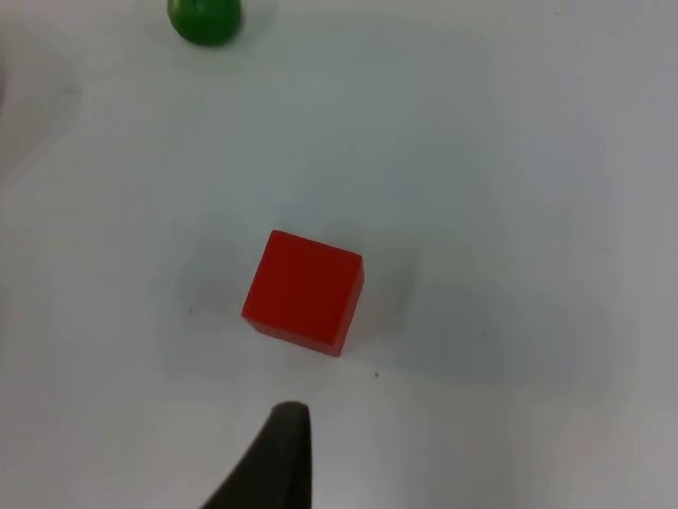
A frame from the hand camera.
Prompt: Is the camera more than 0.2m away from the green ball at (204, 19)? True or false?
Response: true

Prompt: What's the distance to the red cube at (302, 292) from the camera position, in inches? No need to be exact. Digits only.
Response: 13

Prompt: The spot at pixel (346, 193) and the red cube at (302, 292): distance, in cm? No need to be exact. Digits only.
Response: 9

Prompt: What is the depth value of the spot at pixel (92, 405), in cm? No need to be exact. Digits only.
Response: 36

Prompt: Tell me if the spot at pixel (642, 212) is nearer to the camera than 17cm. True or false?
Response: false

